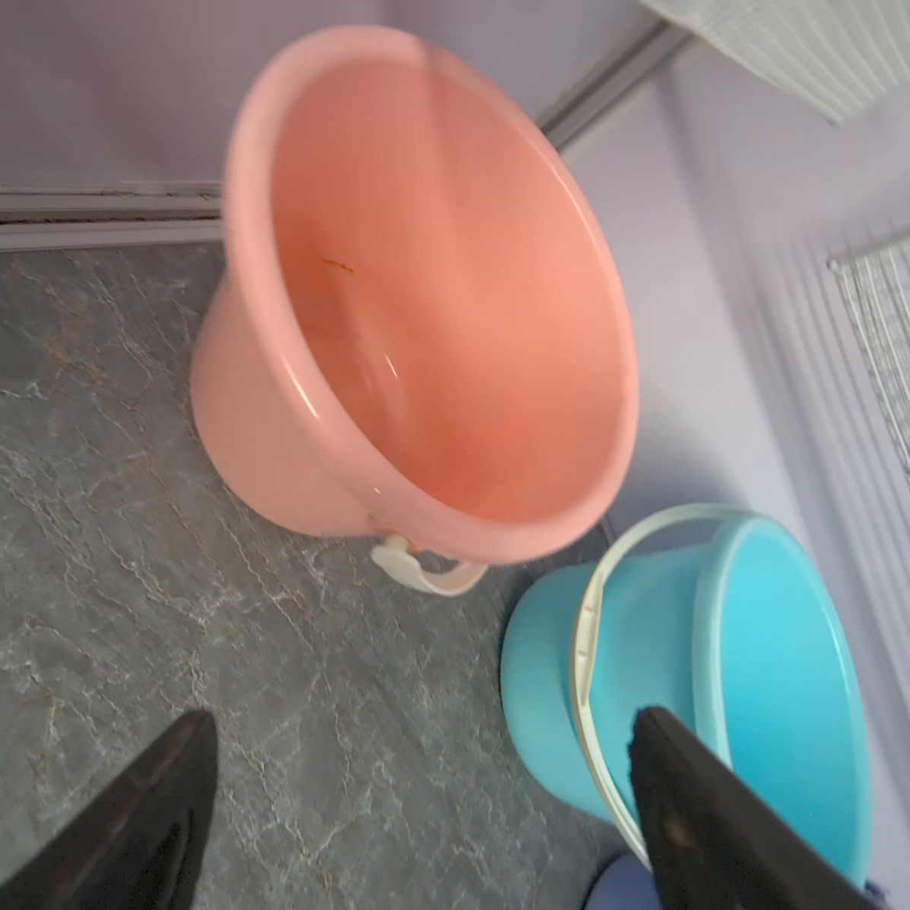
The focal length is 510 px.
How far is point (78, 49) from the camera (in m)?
0.253
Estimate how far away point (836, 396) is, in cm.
42.1
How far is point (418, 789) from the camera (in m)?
0.348
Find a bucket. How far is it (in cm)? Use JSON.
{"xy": [415, 387], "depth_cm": 39.8}
